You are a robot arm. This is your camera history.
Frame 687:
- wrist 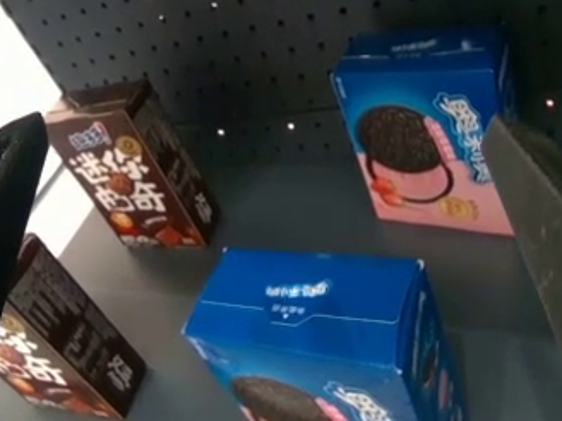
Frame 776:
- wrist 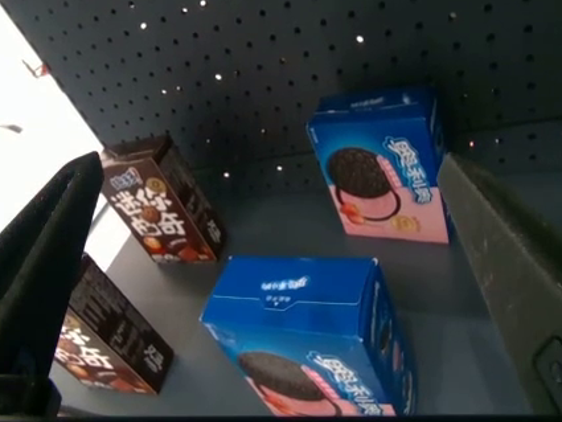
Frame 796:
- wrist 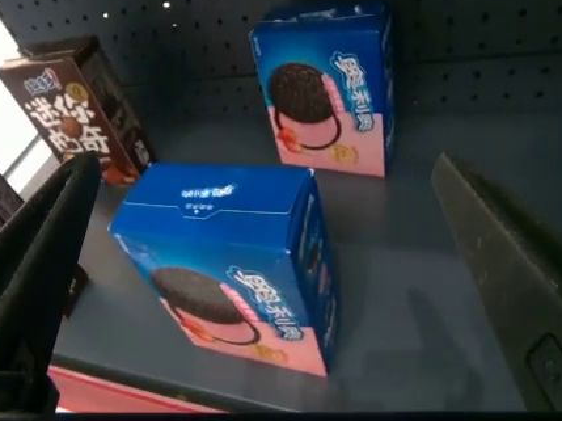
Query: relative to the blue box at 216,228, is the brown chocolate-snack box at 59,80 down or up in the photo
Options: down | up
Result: up
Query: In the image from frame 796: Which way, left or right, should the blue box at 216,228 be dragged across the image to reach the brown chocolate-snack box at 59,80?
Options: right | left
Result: left
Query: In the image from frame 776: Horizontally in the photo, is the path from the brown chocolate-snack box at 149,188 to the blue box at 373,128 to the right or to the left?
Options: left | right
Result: right
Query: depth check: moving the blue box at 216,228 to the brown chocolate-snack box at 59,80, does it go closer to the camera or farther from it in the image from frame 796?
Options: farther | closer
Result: farther
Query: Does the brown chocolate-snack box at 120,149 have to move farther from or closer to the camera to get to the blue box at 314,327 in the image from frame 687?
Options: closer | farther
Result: closer
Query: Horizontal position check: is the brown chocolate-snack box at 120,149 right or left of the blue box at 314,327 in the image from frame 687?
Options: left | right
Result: left
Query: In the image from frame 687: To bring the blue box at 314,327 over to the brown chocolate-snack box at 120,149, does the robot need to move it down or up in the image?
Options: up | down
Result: up
